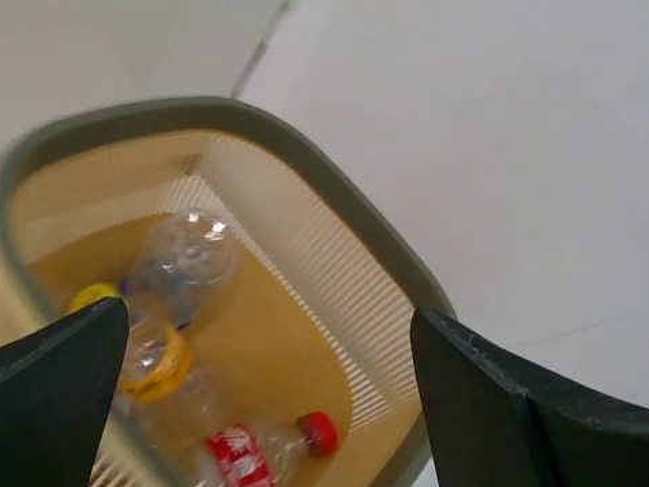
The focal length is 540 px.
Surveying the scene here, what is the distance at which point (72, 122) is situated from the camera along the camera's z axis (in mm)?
272

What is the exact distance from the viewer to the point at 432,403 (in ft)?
0.420

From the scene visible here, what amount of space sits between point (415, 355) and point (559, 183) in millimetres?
446

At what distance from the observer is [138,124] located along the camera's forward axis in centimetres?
31.6

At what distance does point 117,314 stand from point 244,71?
2.026 feet

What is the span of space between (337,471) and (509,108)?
0.384 meters

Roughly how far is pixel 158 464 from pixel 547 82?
0.476 metres

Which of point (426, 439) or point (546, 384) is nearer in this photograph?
point (546, 384)

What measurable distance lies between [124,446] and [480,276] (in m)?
0.482

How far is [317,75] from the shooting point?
25.59 inches

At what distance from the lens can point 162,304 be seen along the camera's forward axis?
0.380m

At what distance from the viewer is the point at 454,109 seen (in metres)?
0.569

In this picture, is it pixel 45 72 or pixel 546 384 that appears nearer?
pixel 546 384

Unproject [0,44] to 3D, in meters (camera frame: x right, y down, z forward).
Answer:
(-0.266, -0.164, 0.422)

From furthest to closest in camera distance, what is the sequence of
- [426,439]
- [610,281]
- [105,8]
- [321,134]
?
[321,134], [610,281], [105,8], [426,439]

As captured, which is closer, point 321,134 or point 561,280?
point 561,280

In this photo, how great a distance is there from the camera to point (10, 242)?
0.699 ft

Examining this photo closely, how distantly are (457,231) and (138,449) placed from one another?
18.66 inches

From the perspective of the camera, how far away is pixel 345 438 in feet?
1.244

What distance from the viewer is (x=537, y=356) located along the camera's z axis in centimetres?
59.6

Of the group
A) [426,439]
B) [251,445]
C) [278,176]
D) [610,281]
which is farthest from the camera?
[610,281]

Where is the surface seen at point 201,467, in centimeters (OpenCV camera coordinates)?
(-8.0, 14.4, 33.6)

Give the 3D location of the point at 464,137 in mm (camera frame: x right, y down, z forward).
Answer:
(145, -111, 572)
